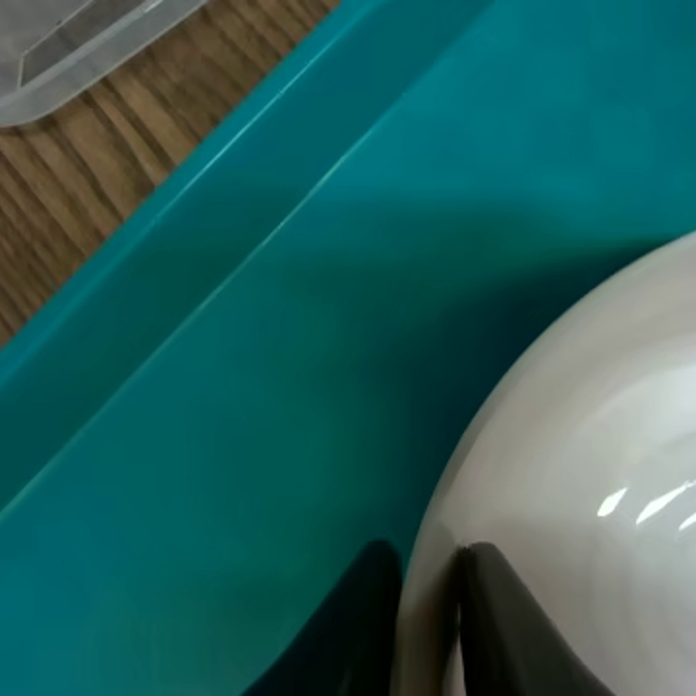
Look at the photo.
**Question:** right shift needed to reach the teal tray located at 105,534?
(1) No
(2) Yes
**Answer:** (1) No

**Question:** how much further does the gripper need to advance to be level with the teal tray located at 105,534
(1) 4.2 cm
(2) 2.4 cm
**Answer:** (2) 2.4 cm

